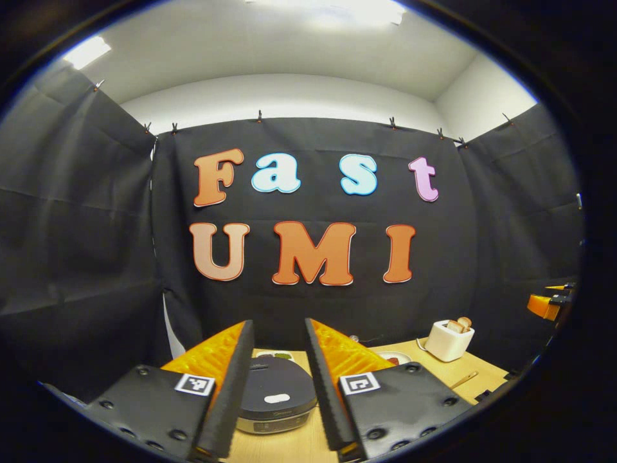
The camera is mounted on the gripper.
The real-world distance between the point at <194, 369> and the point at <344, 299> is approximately 35.4 inches.
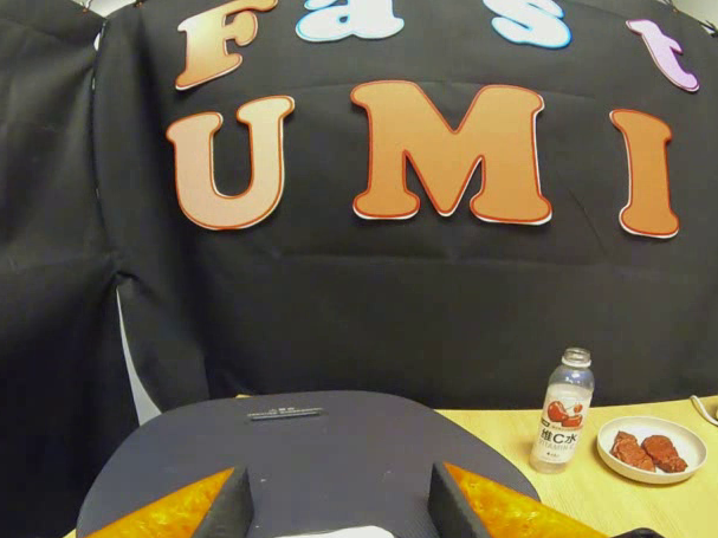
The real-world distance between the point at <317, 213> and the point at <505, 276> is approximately 14.7 inches.
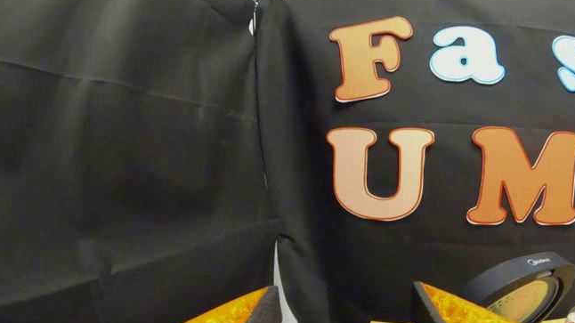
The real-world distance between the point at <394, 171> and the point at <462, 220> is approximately 10.3 inches.
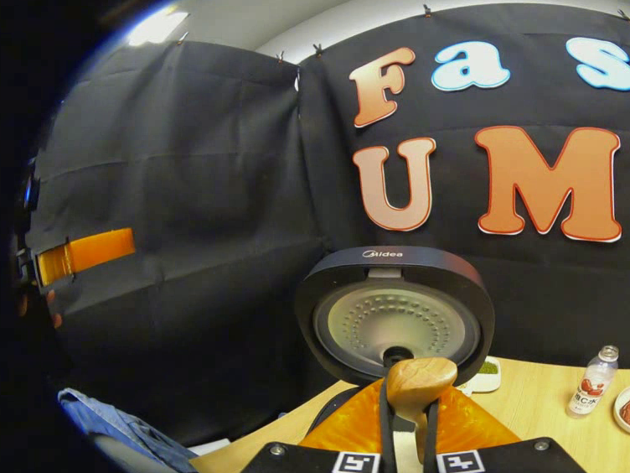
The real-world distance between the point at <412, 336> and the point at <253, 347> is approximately 27.4 inches.
